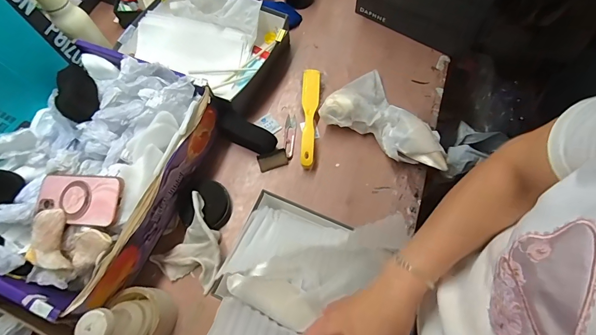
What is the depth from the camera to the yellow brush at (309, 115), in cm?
72.8
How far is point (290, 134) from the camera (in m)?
0.717
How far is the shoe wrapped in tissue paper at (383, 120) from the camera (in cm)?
70.0
